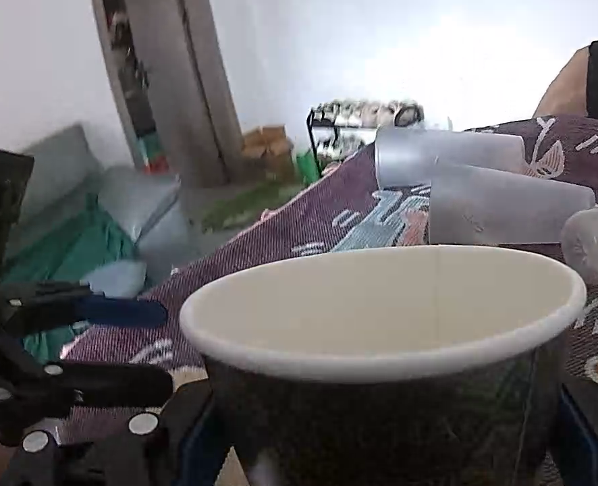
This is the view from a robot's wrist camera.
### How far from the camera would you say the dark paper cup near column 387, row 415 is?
0.05 m.

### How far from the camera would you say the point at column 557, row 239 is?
0.32 m.

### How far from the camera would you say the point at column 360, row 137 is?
2.27 m.

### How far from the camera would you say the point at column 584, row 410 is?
0.07 m.

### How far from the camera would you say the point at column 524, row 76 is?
1.49 m.

